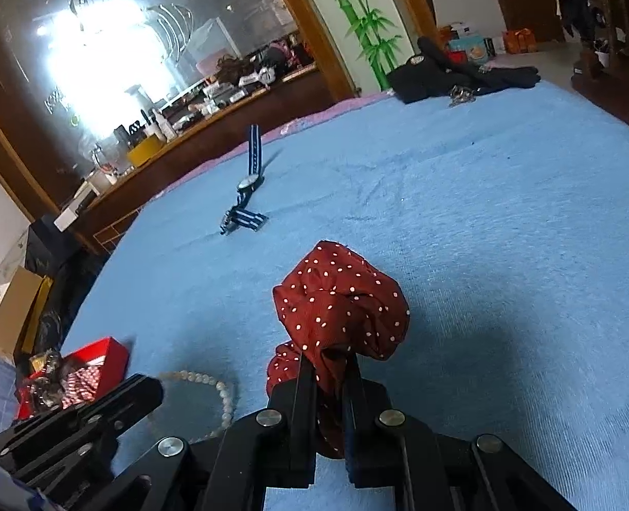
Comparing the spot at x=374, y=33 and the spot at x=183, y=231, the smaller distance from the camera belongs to the spot at x=183, y=231.
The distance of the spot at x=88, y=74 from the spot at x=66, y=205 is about 21.2 inches.
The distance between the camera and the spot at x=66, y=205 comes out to 39.3 inches.
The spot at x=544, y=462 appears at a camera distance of 3.7 inches.
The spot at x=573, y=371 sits 4.6 inches from the camera.
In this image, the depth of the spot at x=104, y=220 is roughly 39.3 inches.
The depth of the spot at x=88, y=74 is 32.1 inches.
